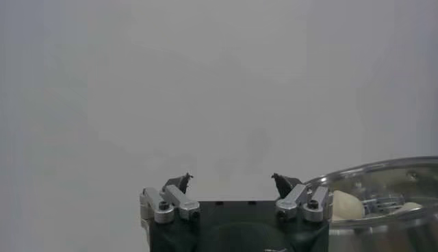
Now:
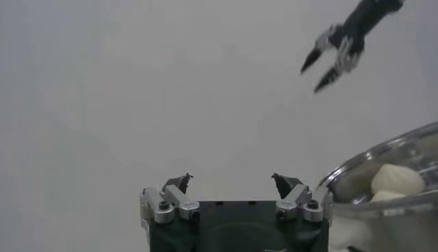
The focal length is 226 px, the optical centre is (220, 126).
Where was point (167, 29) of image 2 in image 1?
[163, 27]
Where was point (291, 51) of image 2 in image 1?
[275, 72]
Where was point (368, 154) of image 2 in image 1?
[324, 179]
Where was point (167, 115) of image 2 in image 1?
[148, 110]
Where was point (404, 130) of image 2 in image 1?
[359, 162]
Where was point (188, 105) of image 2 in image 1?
[171, 104]
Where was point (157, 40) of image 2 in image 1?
[152, 36]
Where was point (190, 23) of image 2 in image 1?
[187, 26]
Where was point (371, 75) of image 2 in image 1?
[341, 109]
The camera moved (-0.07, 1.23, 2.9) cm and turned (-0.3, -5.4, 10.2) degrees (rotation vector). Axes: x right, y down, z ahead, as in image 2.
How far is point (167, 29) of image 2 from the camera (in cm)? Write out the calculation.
Same point in image 1: (163, 27)
Lens distortion: small
Without the rotation = (163, 27) rotated by (0.3, 5.4, -10.2) degrees = (169, 37)
Disparity in y = 37 - 29 = 8 px, too small to triangulate
Estimated depth: about 64.0 cm
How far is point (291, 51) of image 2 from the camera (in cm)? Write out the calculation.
Same point in image 1: (275, 72)
Lens distortion: small
Without the rotation = (275, 72) rotated by (0.3, 5.4, -10.2) degrees = (287, 58)
Disparity in y = 58 - 51 = 7 px, too small to triangulate
Estimated depth: about 62.3 cm
